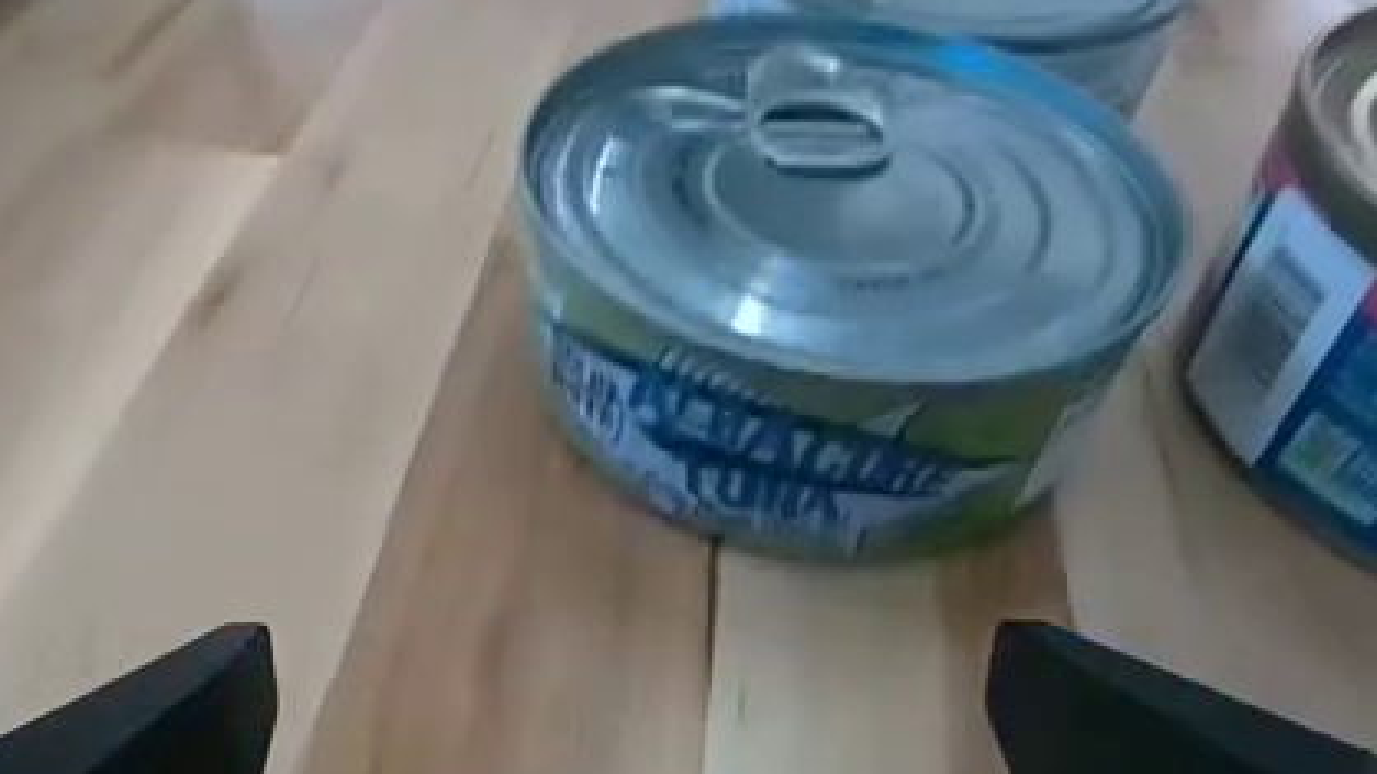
| the green-label tuna tin at pixel <858, 222> width estimate | 7.4 cm |
